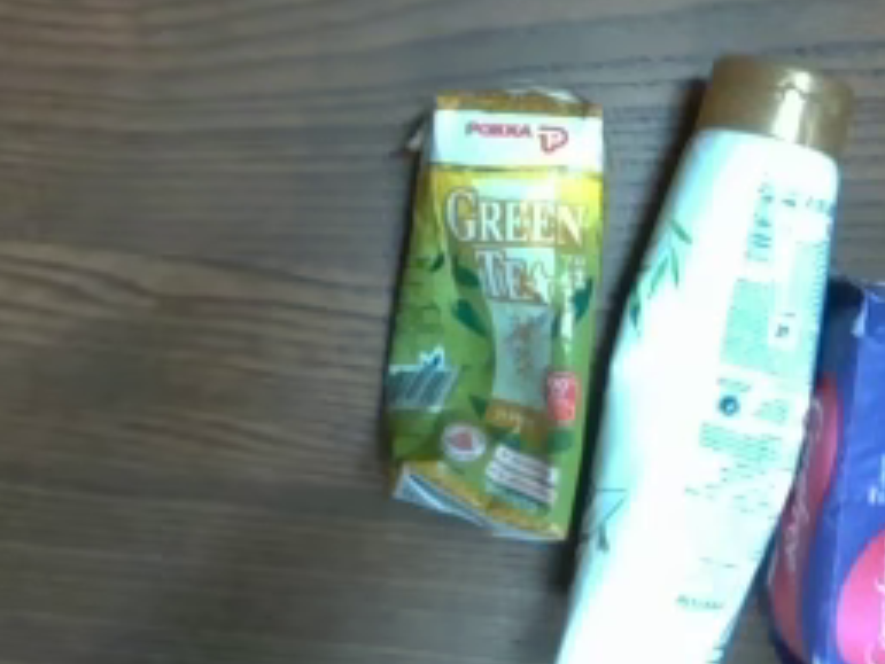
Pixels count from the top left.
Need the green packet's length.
approx. 12.8 cm
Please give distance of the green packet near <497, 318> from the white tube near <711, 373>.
approx. 7.2 cm
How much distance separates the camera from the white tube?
approx. 35.5 cm
